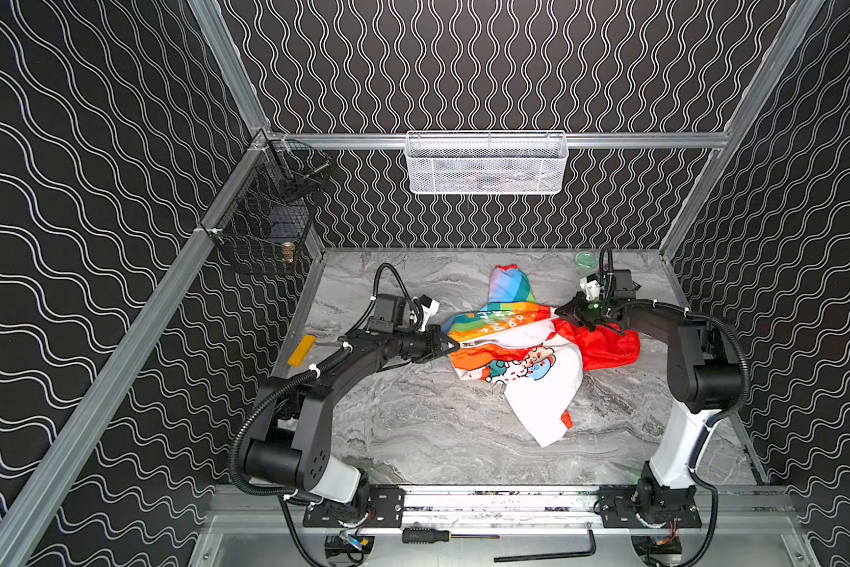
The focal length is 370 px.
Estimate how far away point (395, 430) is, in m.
0.860
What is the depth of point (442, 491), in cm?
78.7
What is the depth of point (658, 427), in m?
0.863
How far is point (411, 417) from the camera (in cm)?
88.0
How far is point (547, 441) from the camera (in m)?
0.833
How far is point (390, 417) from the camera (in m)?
0.879
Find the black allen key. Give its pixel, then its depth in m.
(592, 532), 0.724 m
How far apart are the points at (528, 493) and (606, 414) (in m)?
0.265
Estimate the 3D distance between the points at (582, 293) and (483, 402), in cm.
36.7
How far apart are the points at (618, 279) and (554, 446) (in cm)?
41.0
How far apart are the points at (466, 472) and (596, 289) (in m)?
0.545
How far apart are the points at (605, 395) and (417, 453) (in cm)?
47.5
